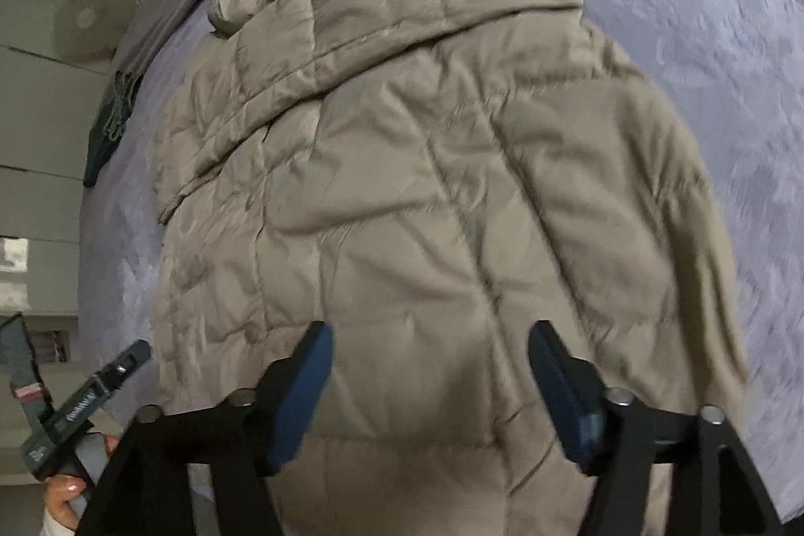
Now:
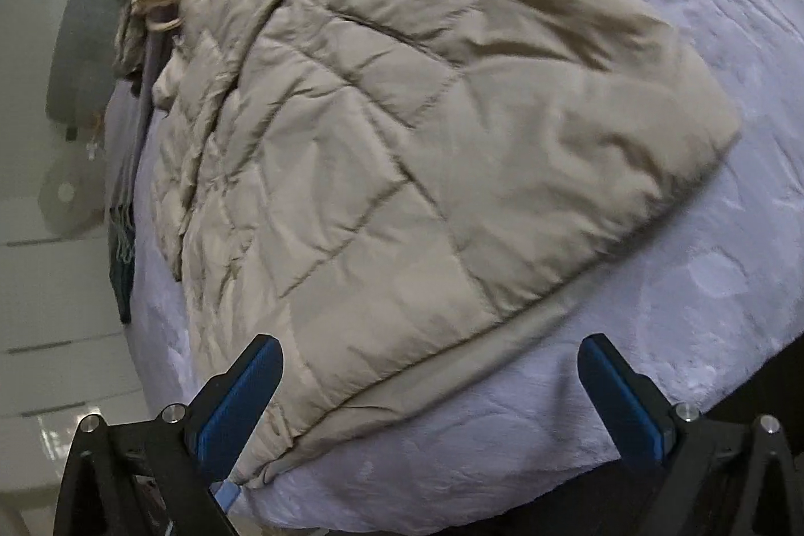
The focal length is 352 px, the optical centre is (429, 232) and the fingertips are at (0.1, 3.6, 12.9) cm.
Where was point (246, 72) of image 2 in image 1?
[341, 101]
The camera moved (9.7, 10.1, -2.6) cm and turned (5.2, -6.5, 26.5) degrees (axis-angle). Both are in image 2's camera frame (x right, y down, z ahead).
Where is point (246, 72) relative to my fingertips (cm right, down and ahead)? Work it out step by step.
In image 1: (341, 101)
Lens distortion: too large to triangulate
Depth ≈ 24.2 cm
Right of the camera ≈ -15.2 cm
Down from the camera ≈ -13.4 cm
Offset = (right, down, depth) − fingertips = (-15.2, -13.4, 24.2) − (0.1, 3.6, 12.9) = (-15.3, -17.0, 11.3) cm
Would the fingertips close on that exact spot? no
